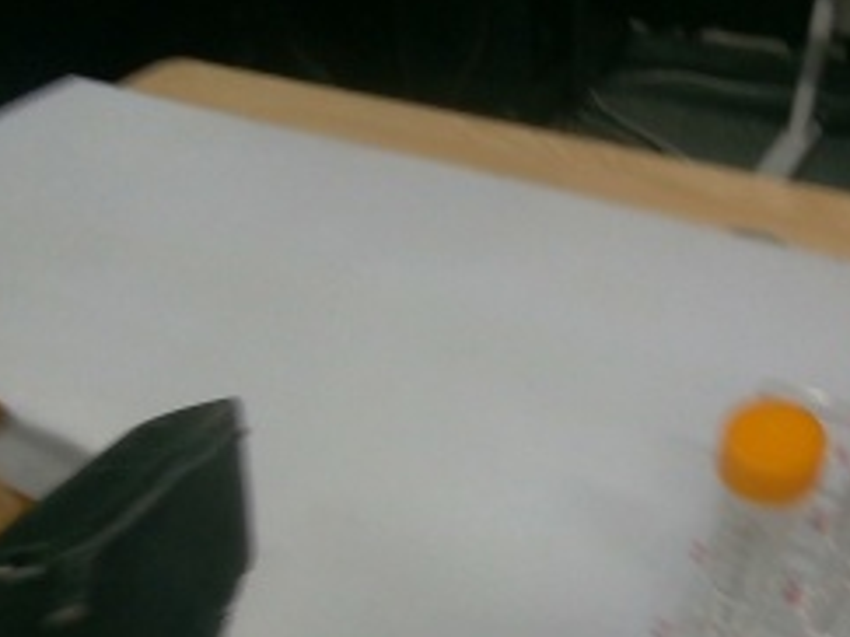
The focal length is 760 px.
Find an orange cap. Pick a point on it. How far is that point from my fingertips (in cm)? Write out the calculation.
Where the fingertips would meet: at (566, 439), depth ≈ 11.2 cm
Orange cap: at (771, 456), depth ≈ 15.0 cm
Ahead = object depth − fingertip depth = 15.0 − 11.2 = 3.8 cm
Right of the fingertips ≈ 4.4 cm
Down from the fingertips ≈ 0.6 cm
Distance = √(ahead² + right² + down²) = √(3.8² + 4.4² + 0.6²) = 5.8 cm
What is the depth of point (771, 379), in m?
0.332
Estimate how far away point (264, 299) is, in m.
0.394
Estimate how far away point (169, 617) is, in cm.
7.0
